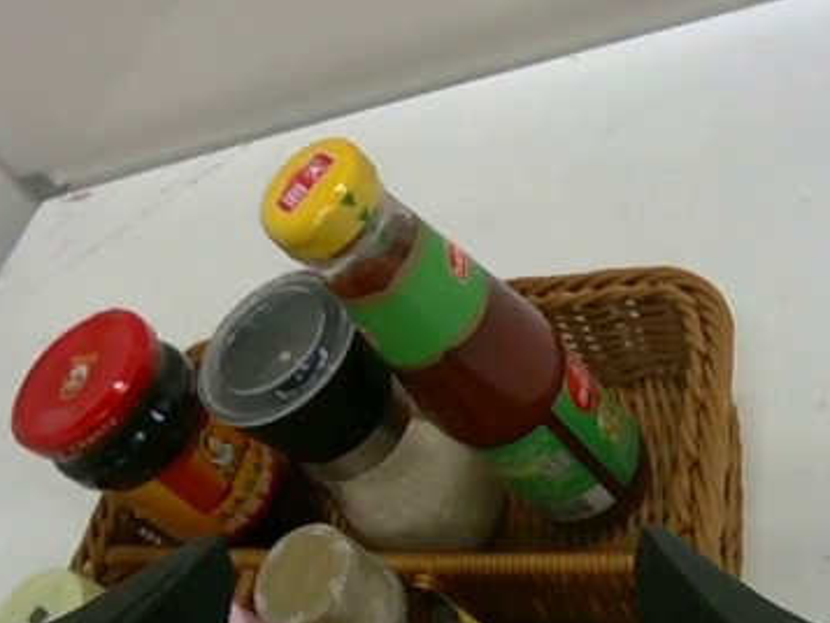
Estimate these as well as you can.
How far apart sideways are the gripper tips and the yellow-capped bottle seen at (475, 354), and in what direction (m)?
My estimate is 0.010 metres to the right.
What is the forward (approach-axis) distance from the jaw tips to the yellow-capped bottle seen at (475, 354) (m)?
Around 0.115 metres forward.
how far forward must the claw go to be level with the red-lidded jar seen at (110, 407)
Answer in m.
About 0.140 metres along the axis.
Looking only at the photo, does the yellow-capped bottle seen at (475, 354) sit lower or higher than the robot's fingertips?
The yellow-capped bottle seen at (475, 354) is higher in the photo.
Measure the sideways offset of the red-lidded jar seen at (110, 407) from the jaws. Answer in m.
Looks like 0.122 metres to the left.
